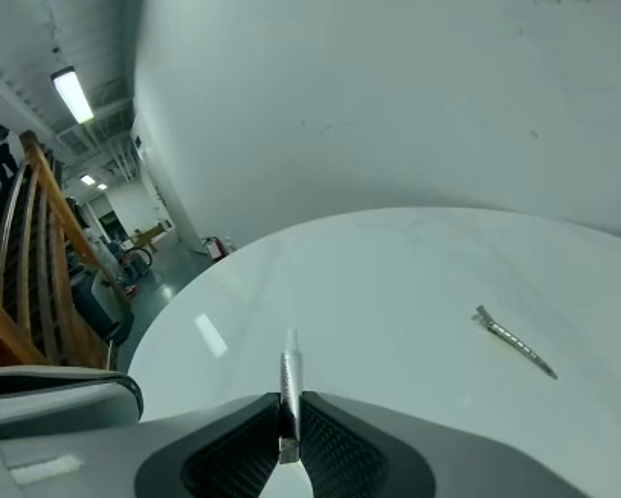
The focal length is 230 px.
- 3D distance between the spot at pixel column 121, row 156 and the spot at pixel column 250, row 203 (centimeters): 398
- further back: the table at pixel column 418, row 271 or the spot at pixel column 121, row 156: spot at pixel column 121, row 156
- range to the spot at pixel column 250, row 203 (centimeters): 107
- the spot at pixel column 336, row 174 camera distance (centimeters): 59
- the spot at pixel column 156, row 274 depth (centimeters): 293
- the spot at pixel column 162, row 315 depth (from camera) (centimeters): 35
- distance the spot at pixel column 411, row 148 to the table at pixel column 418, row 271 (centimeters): 27
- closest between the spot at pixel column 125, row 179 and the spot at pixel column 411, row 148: spot at pixel column 411, row 148
